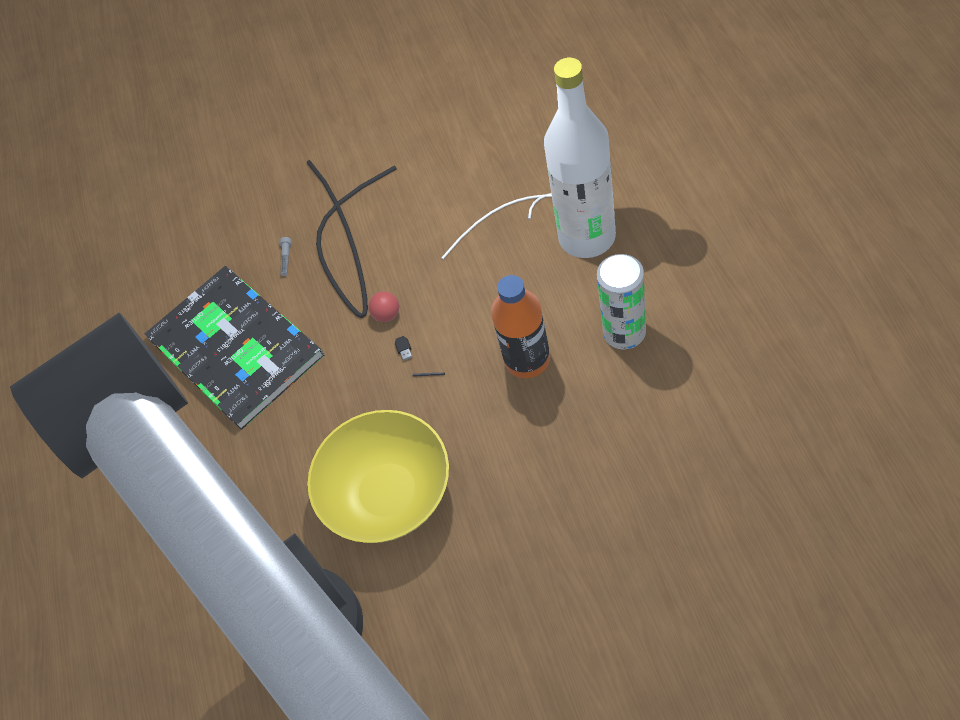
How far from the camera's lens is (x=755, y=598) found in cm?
114.8

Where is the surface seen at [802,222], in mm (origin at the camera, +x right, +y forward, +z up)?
(413, 1380, 176)

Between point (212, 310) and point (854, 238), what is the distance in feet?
2.742

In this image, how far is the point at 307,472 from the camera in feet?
4.290

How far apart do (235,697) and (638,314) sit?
0.627 meters

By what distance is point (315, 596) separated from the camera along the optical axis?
0.758m

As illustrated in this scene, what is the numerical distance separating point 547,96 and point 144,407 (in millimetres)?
910

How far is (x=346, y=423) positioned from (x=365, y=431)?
0.027 metres

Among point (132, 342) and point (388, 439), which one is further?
point (388, 439)

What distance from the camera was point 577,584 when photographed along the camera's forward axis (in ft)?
3.890

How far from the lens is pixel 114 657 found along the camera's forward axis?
1.226 meters

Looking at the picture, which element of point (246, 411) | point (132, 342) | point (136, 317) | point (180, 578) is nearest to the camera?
point (132, 342)

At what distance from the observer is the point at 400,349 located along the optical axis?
1.367 m

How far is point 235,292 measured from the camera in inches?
56.83

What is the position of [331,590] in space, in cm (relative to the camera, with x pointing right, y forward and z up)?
(-15.0, 108.7, -23.3)

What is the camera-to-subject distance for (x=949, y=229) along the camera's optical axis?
1.341m

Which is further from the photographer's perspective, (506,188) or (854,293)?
(506,188)

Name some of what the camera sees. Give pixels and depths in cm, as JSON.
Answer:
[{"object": "bowl", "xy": [378, 476], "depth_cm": 128.6}, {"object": "bolt", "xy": [285, 254], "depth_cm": 146.8}]
